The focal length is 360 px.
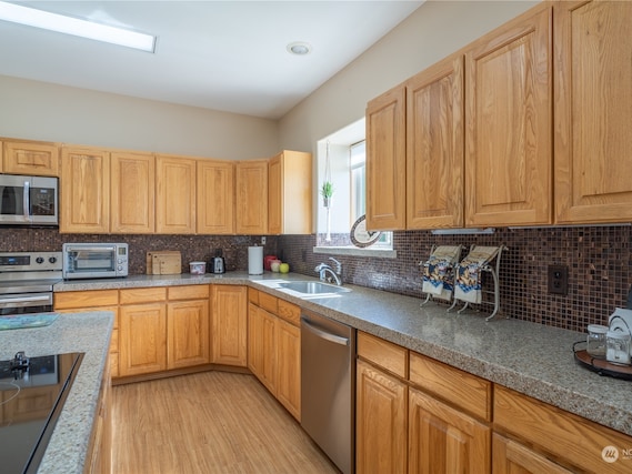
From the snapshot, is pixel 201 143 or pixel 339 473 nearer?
pixel 339 473

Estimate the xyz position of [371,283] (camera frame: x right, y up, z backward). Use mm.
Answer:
(422, -352, -2719)

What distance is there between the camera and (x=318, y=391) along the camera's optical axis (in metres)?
2.11

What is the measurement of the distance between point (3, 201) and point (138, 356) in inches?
67.1

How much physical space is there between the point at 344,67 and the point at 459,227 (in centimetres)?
211

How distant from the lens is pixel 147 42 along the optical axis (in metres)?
2.85

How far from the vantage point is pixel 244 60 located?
3.06 m

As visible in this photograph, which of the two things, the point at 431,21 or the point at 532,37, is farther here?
the point at 431,21

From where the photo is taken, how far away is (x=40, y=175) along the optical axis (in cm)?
325

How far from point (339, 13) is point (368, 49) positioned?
0.47 meters

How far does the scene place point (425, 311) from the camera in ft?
6.09

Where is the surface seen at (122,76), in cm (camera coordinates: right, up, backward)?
(-177, 148, -340)

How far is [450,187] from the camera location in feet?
5.28

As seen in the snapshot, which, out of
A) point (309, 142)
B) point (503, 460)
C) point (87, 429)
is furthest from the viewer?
point (309, 142)

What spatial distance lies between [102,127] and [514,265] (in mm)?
3963

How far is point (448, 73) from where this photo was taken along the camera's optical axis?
162 centimetres

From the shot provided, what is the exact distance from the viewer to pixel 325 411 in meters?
2.03

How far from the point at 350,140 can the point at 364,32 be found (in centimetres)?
99

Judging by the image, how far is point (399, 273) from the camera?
241cm

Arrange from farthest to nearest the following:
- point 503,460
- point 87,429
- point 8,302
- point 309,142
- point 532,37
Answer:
point 309,142
point 8,302
point 532,37
point 503,460
point 87,429

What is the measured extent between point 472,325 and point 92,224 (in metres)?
3.37

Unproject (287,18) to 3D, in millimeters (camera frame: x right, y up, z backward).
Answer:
(-192, 1476, -2452)
